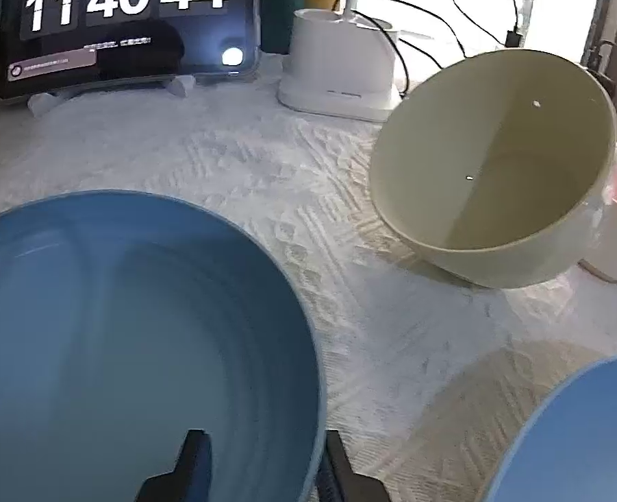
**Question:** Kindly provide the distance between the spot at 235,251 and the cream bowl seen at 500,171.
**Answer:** 0.151 m or so.

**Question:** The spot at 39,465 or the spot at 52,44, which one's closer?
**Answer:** the spot at 39,465

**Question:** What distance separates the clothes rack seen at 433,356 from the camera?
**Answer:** This photo doesn't show any clothes rack.

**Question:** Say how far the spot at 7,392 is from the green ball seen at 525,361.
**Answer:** There isn't a green ball in this view.

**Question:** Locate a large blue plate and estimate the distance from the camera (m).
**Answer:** 81,349, 0.143 m

